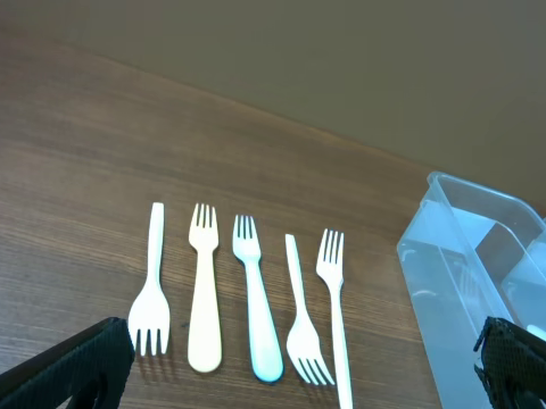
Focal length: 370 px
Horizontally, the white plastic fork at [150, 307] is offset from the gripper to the left.
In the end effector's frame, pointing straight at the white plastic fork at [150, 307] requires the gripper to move down.
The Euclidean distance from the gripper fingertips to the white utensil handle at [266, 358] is 0.183 m.
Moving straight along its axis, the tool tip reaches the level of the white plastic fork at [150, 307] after 0.130 m.
